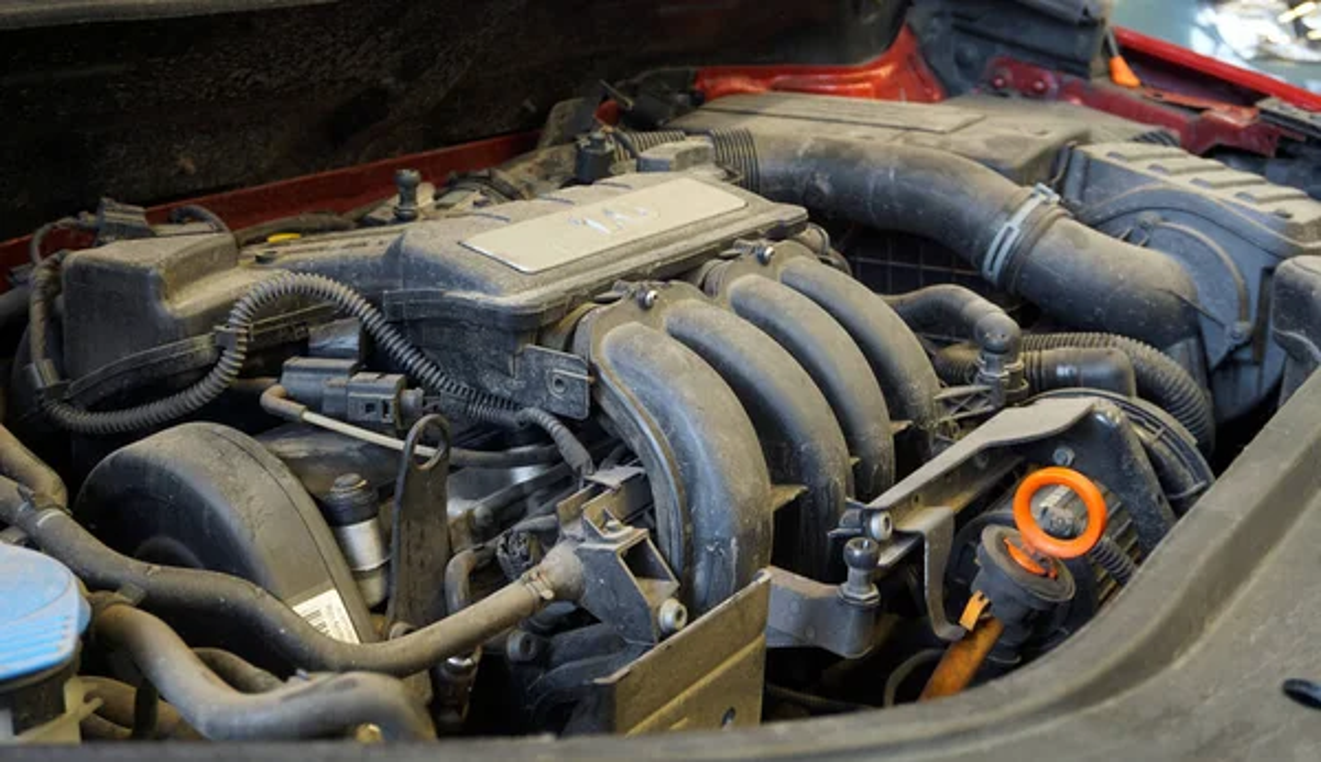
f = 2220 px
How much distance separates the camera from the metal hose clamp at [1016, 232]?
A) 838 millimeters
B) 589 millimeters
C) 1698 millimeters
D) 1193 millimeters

C

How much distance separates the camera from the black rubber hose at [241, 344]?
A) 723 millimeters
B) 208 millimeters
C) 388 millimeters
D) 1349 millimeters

D

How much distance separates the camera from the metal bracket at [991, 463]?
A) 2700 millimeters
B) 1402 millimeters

B

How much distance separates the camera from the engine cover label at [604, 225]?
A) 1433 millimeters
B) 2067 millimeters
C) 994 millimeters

A

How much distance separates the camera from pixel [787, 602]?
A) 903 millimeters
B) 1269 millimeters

B

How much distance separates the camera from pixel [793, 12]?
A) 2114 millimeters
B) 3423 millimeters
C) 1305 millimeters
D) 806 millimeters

A

